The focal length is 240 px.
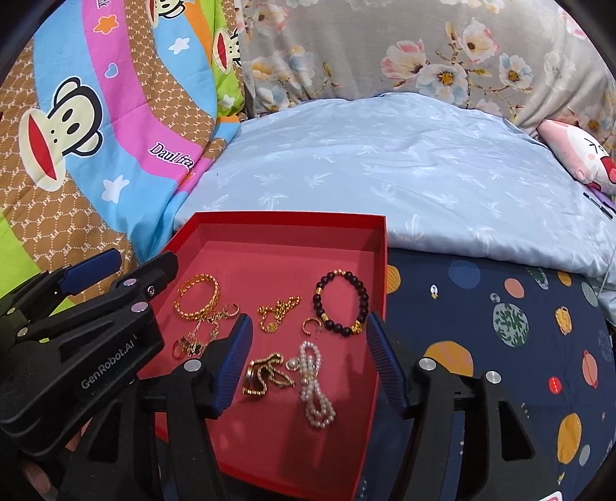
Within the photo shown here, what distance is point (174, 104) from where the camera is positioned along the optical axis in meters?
0.413

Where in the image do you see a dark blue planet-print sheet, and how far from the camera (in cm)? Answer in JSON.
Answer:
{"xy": [501, 316], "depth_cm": 17.7}

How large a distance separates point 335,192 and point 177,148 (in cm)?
35.1

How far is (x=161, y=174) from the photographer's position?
35.3cm

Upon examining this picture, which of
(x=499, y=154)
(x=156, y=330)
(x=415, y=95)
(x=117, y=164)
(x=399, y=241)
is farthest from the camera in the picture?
(x=415, y=95)

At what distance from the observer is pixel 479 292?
205 mm

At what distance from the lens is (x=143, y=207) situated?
0.294m

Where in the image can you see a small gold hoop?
[310, 326]

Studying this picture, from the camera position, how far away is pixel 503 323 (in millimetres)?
172

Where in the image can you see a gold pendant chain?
(277, 308)

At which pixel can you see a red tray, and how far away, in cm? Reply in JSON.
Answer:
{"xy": [289, 218], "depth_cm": 25.9}

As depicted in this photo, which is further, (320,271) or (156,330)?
(320,271)

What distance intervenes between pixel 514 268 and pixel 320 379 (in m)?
0.265

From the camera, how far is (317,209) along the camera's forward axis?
0.284 meters

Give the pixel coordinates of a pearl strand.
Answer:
(316, 389)

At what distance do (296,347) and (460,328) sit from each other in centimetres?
15.0

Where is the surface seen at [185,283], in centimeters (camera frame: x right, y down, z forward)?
(-14.8, 2.8, 25.8)

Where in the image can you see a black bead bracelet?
(362, 293)

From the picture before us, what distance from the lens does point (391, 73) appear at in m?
0.671

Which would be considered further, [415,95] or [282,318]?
[415,95]

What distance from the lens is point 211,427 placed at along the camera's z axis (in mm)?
144

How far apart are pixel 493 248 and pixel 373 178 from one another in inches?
7.66

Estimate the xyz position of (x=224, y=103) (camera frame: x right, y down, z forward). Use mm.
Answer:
(-285, -523, 636)
